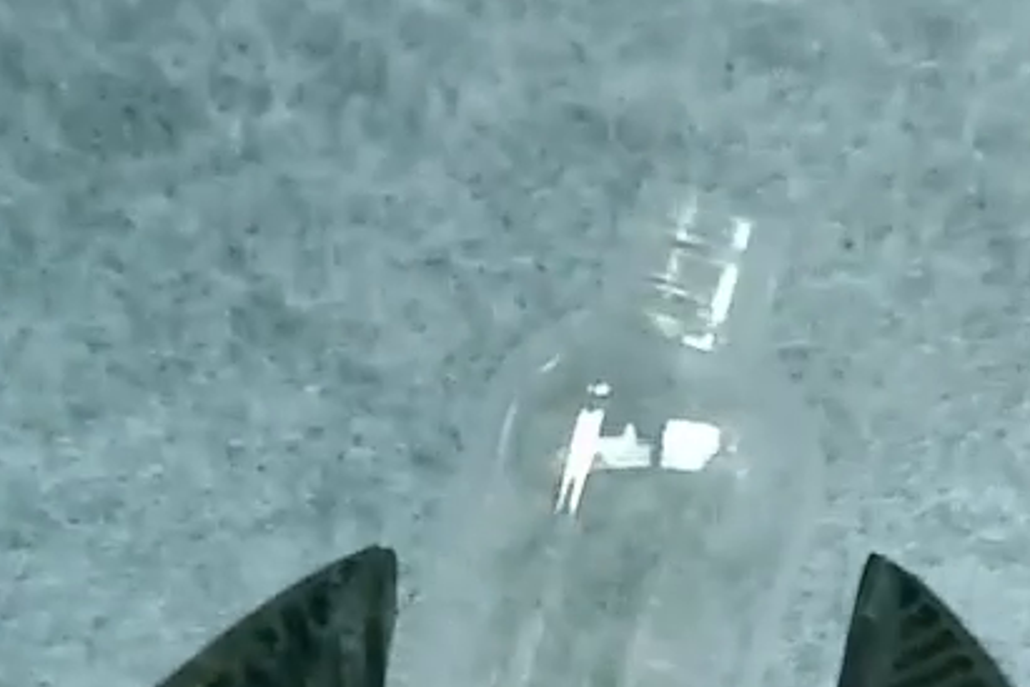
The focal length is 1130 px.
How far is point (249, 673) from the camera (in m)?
0.102
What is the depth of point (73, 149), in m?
0.138
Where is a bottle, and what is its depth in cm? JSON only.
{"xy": [595, 623], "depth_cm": 15.8}
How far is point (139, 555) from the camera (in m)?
0.153
